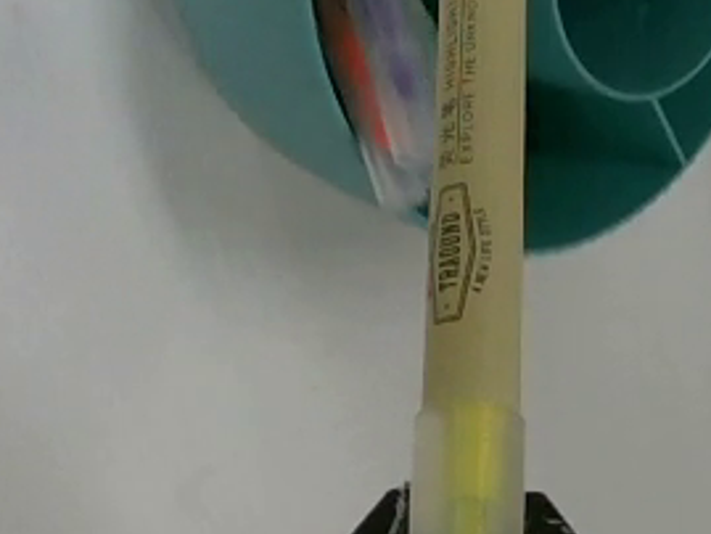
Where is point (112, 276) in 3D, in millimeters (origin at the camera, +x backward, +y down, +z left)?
(-308, 3, 69)

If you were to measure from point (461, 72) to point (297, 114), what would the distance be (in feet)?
0.361

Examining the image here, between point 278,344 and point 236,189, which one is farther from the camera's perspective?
point 278,344

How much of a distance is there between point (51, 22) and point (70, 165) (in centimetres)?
3.7

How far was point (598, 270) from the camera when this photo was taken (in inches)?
16.42

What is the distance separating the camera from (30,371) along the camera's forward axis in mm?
302

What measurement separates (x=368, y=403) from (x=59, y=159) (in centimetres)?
14.0

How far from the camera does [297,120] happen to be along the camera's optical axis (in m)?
0.246

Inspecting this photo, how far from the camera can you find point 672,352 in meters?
0.460

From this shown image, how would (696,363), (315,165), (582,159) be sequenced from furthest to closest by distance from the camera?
(696,363) > (582,159) > (315,165)

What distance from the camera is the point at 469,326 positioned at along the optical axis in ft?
0.403

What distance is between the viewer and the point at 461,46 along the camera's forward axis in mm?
138

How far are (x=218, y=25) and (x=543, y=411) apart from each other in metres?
0.230

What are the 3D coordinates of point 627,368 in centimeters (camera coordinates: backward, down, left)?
(-44.5, 4.4, -11.9)

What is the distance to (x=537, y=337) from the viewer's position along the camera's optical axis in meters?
0.409

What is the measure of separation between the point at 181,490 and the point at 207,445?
1.7cm

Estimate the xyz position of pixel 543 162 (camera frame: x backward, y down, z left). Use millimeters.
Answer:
(-295, -29, -54)

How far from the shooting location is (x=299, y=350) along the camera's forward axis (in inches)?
13.77

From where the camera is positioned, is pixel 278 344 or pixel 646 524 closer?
pixel 278 344

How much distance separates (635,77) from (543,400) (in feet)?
0.672

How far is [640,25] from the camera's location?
0.253 m

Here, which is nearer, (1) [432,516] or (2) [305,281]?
(1) [432,516]

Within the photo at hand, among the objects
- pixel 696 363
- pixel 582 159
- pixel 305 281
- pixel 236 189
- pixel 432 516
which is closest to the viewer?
pixel 432 516
